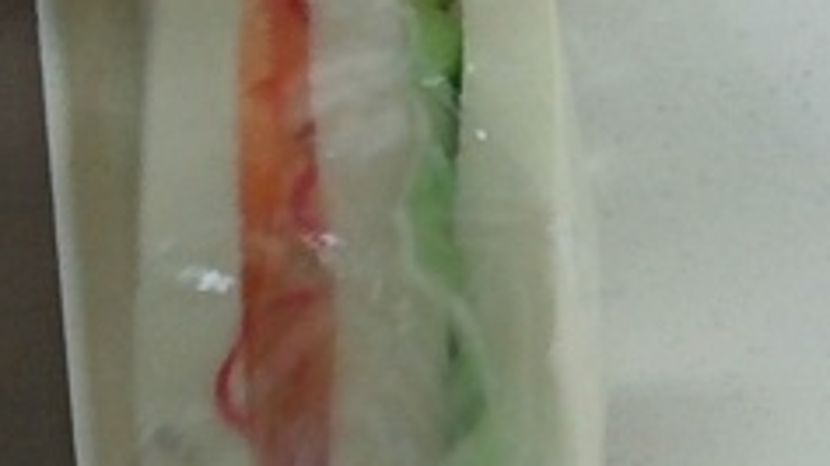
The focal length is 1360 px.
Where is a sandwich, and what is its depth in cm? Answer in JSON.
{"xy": [372, 317], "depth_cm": 12.8}
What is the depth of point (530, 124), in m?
0.140
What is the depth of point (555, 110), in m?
0.143
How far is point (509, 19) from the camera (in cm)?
14.8
